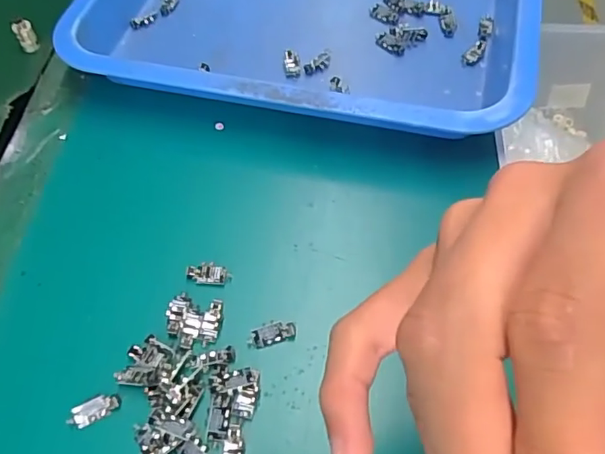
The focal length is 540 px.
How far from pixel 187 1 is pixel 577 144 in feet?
2.632

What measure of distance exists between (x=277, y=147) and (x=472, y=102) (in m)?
0.144

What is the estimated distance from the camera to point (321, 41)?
42.2 centimetres

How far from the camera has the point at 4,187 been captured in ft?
1.208

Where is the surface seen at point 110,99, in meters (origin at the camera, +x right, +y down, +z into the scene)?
(-0.145, -0.096, 0.404)

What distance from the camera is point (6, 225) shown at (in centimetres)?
35.0

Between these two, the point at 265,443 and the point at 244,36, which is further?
the point at 244,36

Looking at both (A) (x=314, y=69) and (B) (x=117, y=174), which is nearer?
(B) (x=117, y=174)

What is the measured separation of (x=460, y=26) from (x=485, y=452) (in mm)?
394

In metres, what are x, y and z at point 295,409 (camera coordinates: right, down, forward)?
(-0.004, 0.095, 0.280)

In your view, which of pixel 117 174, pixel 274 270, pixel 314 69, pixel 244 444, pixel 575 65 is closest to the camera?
pixel 244 444

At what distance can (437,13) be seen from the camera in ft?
1.431

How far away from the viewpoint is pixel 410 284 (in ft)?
0.530

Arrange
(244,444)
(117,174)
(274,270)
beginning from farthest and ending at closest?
1. (117,174)
2. (274,270)
3. (244,444)

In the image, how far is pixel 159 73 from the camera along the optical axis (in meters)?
0.366

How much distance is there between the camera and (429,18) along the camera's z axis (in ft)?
1.420

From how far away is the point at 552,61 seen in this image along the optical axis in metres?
1.009

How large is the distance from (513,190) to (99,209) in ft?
0.953

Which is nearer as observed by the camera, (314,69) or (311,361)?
(311,361)

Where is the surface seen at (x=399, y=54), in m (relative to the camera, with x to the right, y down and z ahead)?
(0.074, -0.132, 0.415)

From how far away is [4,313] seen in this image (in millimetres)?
316

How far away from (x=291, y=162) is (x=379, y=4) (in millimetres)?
166

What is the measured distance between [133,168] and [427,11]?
0.266 m
